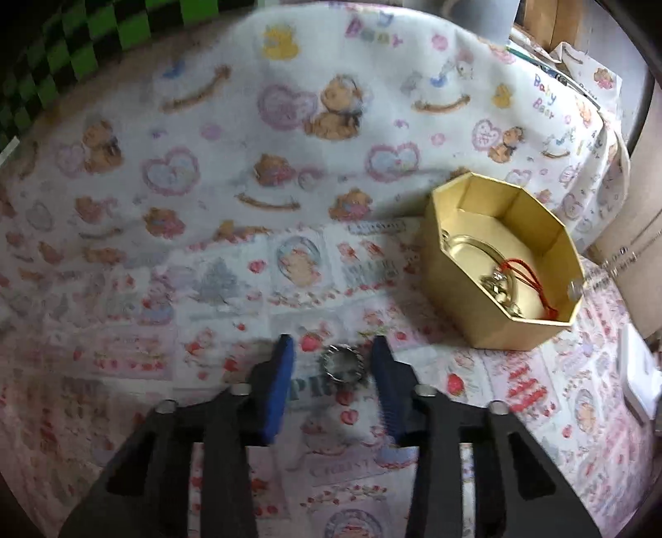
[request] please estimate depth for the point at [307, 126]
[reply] 11.3 centimetres
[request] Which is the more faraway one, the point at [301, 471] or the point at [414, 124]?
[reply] The point at [414, 124]
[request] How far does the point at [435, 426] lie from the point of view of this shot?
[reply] 5.9 centimetres
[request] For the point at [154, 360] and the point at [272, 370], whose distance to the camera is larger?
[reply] The point at [154, 360]
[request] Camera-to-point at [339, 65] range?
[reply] 8.7 centimetres
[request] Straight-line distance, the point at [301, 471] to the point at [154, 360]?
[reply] 10.1 centimetres
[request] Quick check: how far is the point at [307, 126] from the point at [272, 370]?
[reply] 11.5 centimetres
